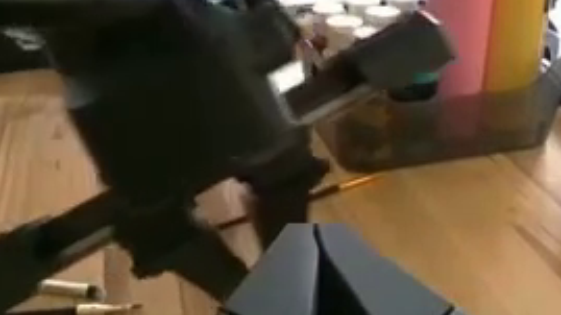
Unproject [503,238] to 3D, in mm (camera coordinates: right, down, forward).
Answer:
(144, 52, 445)

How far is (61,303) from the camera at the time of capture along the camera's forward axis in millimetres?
396

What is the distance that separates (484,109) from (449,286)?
0.17 m

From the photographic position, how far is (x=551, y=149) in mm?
546

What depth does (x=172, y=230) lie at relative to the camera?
21.1 cm

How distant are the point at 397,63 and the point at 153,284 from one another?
246mm

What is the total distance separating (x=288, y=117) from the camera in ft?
0.56

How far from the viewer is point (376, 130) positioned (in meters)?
0.51

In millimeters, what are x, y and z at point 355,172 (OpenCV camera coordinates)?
(57, 11, 521)

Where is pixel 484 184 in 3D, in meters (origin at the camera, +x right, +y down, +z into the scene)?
(0.149, 0.019, 0.502)

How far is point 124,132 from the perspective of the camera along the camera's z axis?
0.16m

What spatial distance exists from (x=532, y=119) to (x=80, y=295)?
359 millimetres

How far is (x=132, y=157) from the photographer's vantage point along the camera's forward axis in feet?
0.54

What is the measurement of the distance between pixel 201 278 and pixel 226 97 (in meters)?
0.08

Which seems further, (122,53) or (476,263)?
(476,263)

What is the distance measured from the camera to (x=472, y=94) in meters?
0.51

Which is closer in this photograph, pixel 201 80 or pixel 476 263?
pixel 201 80

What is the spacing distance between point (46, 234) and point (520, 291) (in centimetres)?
29.0

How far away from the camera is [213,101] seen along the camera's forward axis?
6.33 inches

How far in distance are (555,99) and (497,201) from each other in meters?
0.11
